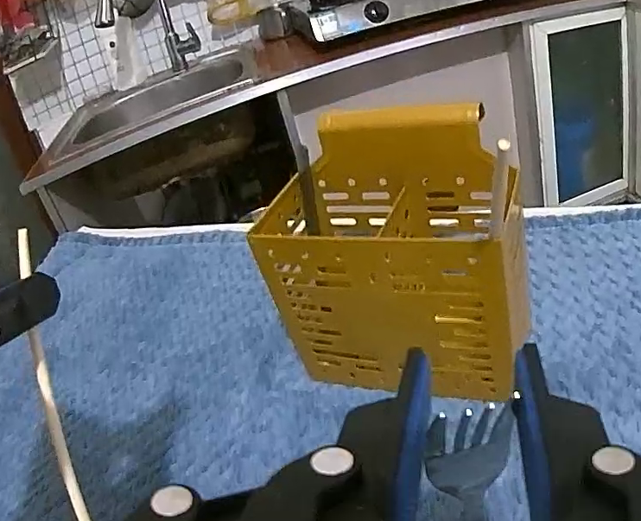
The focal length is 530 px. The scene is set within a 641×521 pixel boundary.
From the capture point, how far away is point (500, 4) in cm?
109.5

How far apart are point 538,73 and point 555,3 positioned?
0.180 meters

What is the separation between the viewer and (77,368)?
0.476 meters

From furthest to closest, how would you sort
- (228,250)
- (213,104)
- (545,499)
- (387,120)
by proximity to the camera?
(213,104) → (228,250) → (387,120) → (545,499)

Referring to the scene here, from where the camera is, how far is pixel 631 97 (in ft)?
3.954

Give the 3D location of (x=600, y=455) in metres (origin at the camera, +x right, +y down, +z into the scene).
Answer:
(0.042, 0.032, 0.071)

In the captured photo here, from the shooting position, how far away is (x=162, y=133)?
1.135 metres

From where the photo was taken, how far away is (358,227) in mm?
370

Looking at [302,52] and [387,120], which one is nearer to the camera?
[387,120]

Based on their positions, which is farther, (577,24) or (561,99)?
(561,99)

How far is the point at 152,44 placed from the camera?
4.783 feet

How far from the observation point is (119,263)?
606mm

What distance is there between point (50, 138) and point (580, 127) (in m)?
1.615

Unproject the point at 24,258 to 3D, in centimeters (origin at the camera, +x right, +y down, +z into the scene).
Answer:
(-13.5, 0.2, 21.2)

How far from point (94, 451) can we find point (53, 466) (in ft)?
0.153

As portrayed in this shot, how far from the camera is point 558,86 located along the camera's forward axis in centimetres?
118.1

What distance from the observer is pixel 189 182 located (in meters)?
1.470

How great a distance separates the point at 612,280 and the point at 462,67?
94.0 centimetres

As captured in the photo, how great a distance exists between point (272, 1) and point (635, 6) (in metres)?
1.021

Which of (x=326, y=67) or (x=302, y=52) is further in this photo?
(x=302, y=52)

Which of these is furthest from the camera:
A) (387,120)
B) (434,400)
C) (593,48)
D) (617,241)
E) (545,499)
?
(593,48)

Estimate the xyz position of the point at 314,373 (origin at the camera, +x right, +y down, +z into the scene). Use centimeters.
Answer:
(-0.6, 8.1, 37.9)

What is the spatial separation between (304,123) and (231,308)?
749 millimetres
